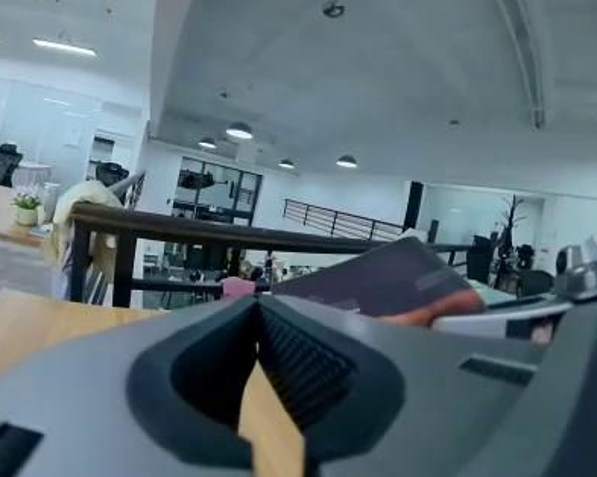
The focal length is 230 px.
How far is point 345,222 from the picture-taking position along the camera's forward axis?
678.0 centimetres

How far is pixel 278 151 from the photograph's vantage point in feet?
23.189

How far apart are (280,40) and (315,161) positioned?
170.17 inches

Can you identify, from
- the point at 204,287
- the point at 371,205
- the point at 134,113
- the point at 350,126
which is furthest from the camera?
the point at 371,205

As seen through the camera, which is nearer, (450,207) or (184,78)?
(184,78)

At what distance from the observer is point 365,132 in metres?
5.369

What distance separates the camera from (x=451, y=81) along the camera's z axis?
9.348 ft

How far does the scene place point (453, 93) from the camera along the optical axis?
124.52 inches

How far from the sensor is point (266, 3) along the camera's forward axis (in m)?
1.829

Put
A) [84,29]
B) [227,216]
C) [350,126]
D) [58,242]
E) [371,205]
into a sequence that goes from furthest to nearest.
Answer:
[227,216] > [371,205] > [350,126] > [84,29] > [58,242]

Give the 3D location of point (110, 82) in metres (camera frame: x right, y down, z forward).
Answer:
(-3.706, -2.973, 2.841)

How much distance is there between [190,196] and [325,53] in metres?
5.660

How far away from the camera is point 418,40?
2172mm

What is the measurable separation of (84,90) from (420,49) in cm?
593.5

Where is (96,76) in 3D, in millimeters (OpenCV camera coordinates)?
(-3907, -3020, 2600)

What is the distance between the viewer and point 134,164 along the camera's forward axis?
11.876 feet

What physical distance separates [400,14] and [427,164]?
3638 millimetres

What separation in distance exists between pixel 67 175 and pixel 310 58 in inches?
190.90

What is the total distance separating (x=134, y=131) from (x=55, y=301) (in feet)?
16.080

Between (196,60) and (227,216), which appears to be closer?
(196,60)

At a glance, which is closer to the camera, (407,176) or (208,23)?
(208,23)

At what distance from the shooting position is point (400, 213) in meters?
5.848

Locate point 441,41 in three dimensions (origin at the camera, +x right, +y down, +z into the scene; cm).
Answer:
(199.8, -232.4, 209.5)
